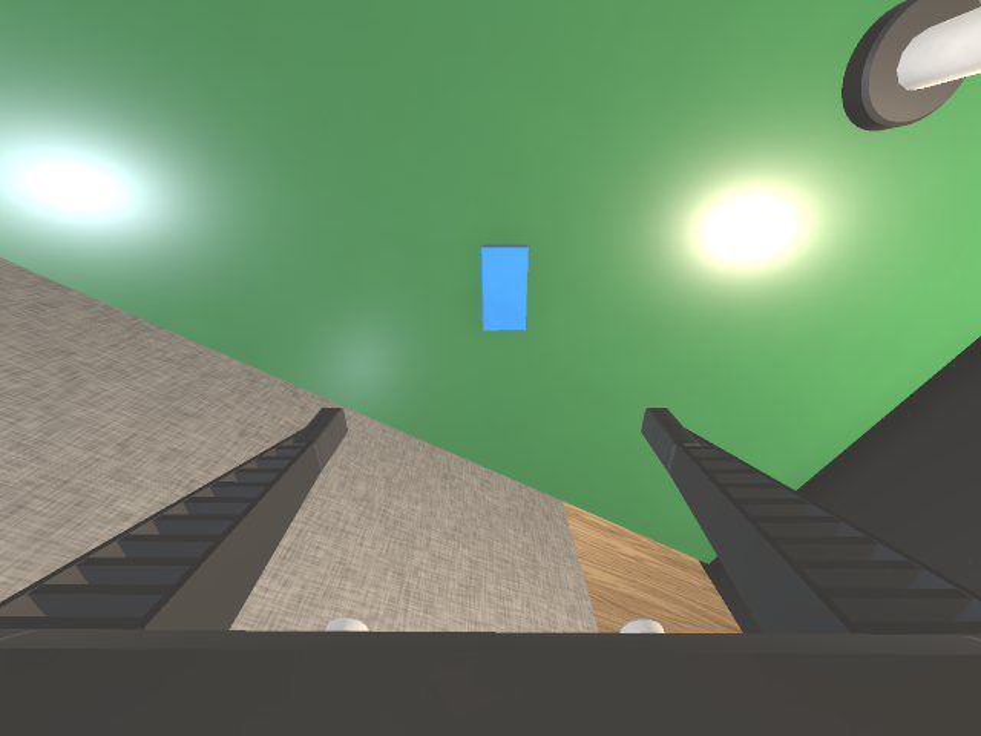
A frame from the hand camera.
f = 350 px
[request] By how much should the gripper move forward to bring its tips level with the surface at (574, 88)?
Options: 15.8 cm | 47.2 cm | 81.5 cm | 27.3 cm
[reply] 27.3 cm
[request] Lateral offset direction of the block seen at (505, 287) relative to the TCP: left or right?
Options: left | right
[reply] right
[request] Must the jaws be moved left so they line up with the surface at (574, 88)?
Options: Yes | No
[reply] No
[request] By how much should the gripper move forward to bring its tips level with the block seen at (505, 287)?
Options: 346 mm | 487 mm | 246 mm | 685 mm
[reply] 246 mm
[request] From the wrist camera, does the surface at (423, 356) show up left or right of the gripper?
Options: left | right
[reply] left
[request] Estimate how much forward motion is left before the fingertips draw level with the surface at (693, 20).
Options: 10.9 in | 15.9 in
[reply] 10.9 in
